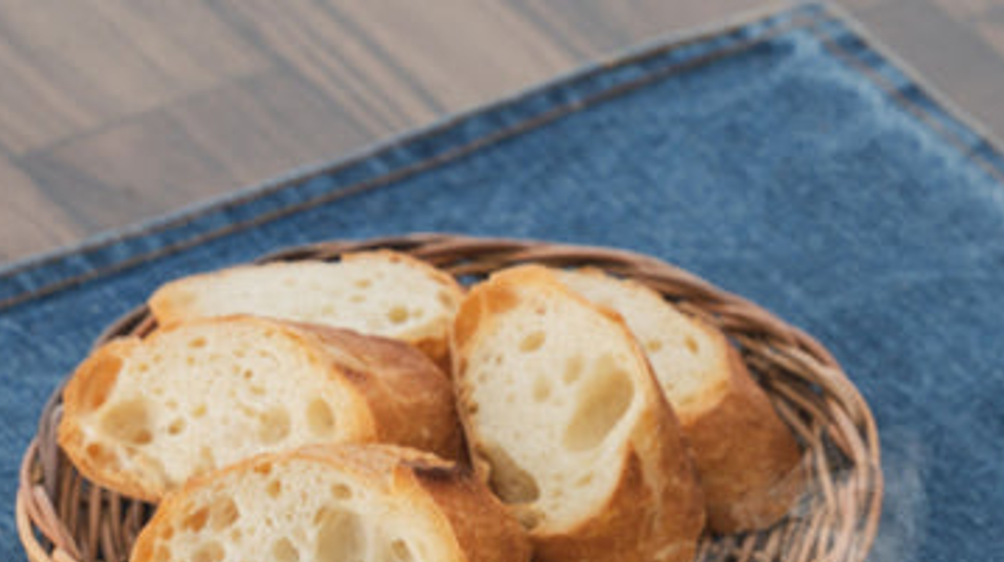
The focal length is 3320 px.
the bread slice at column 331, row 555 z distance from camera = 73.0 cm
